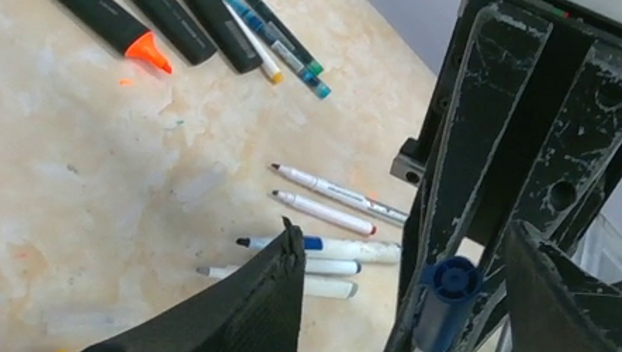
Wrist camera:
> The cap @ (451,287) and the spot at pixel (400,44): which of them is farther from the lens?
Probably the spot at pixel (400,44).
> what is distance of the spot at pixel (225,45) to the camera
About 46.2 cm from the camera.
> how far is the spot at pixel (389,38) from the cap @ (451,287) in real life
Straight line: 48.0 cm.
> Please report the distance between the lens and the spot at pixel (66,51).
About 39.2 cm.
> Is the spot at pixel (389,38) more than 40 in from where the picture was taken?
no
